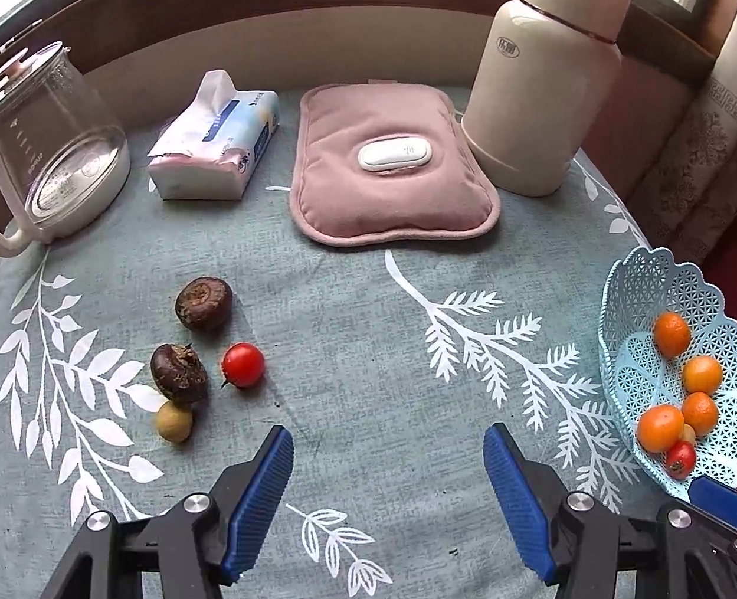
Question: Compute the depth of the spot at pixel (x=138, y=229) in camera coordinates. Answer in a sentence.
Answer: Seen from the camera, the spot at pixel (x=138, y=229) lies at a depth of 28.8 cm.

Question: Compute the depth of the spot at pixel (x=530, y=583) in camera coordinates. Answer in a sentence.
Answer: Seen from the camera, the spot at pixel (x=530, y=583) lies at a depth of 16.3 cm.

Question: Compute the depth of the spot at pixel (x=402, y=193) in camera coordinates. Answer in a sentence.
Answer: Seen from the camera, the spot at pixel (x=402, y=193) lies at a depth of 27.6 cm.

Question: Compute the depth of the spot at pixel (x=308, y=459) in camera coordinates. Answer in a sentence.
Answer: Seen from the camera, the spot at pixel (x=308, y=459) lies at a depth of 20.6 cm.

